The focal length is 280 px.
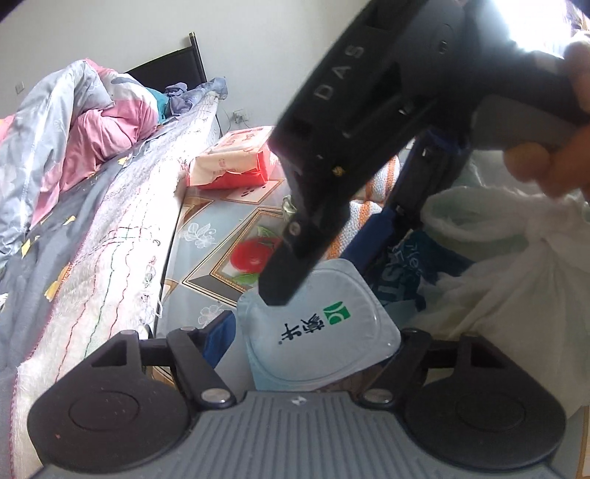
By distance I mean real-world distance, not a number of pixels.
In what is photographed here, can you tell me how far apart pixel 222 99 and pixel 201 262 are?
1.700 m

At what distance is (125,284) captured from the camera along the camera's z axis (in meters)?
0.193

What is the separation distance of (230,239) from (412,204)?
0.710 ft

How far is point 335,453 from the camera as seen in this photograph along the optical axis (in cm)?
4.3

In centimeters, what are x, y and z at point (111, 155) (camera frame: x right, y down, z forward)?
(-66.3, -34.2, 76.5)

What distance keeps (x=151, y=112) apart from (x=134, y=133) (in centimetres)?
10.0

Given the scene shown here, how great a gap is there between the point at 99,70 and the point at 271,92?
1.188m

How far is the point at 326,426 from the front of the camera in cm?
5.1

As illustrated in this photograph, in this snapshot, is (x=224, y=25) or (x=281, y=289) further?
(x=224, y=25)

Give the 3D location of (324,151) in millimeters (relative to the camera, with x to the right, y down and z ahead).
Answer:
(9, -36, 95)

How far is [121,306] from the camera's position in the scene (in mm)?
174

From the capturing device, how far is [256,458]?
4.1 cm

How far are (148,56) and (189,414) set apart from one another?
208.6 centimetres

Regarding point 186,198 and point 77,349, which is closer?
point 77,349

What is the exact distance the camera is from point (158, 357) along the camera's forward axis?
0.086m

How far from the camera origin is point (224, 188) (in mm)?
416

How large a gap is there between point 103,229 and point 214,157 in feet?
0.645

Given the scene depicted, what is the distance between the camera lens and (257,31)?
4.558 feet

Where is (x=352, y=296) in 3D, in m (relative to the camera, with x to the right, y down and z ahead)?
(0.024, 0.020, 0.122)

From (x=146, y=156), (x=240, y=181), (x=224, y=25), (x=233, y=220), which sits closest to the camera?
(x=233, y=220)

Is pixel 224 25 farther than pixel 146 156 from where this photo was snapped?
Yes

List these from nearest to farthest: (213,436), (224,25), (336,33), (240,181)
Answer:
(213,436) → (240,181) → (224,25) → (336,33)

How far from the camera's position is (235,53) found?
4.782 ft
